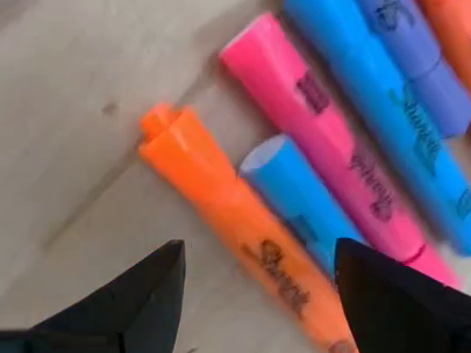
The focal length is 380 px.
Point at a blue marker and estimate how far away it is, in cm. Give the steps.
Position in the image: (320, 6)
Endpoints: (369, 129), (414, 98)
Apparent span = √((414 − 369)² + (129 − 98)²) = 55 px
Physical span ≈ 1.6 cm
Depth = focal length × physical span / apparent span = 380 × 1.6 / 55 = 11.1 cm
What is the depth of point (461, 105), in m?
0.123
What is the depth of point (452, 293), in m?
0.071
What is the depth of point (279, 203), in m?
0.109
